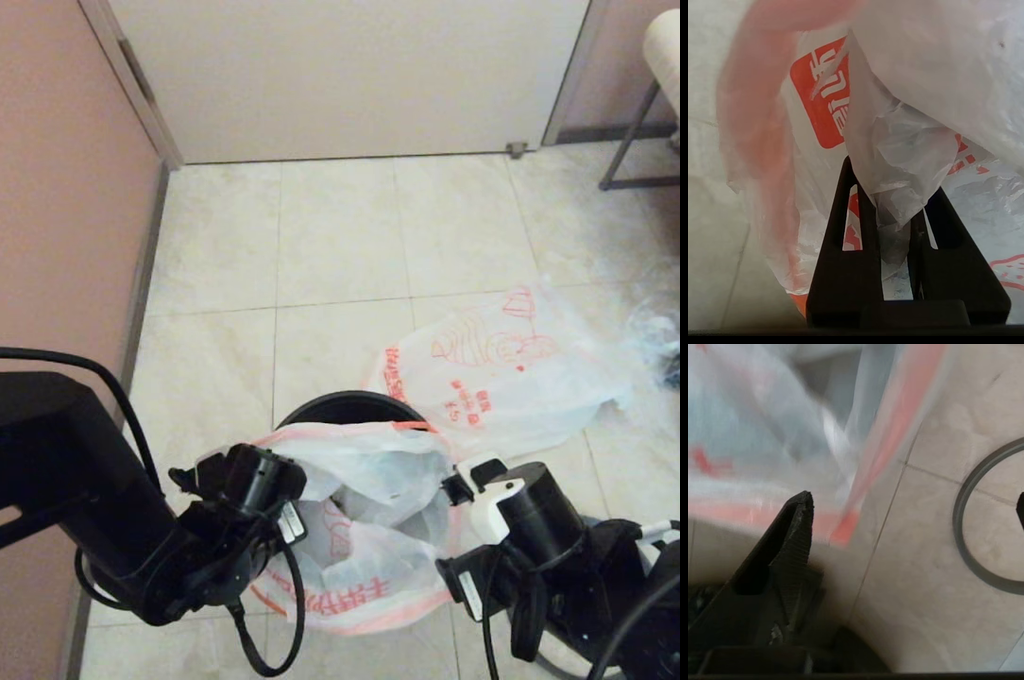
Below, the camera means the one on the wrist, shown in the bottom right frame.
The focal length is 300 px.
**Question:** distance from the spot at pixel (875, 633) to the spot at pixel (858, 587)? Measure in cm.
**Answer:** The actual distance between the spot at pixel (875, 633) and the spot at pixel (858, 587) is close to 10.5cm.

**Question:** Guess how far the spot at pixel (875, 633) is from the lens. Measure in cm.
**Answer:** The camera is separated from the spot at pixel (875, 633) by 56.5cm.

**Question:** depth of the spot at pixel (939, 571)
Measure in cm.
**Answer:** The spot at pixel (939, 571) sits 49.1cm from the camera.

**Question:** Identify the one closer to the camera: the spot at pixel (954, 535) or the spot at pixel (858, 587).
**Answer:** In the depth comparison of the spot at pixel (954, 535) and the spot at pixel (858, 587), the closer one is the spot at pixel (954, 535).

